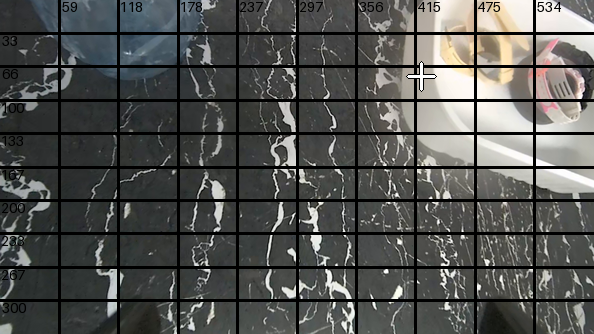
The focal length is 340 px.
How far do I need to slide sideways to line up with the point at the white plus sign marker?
7.7 centimeters right
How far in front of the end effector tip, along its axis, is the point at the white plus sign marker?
About 18.9 centimeters
